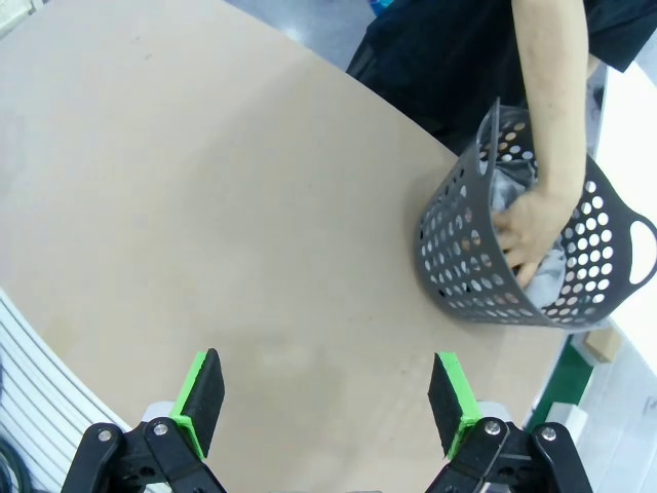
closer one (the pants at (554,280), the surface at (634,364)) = pants at (554,280)
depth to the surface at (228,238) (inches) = 17.9
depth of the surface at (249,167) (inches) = 19.0
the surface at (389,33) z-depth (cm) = 52.6
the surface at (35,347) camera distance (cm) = 36.1
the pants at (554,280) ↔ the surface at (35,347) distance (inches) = 26.8
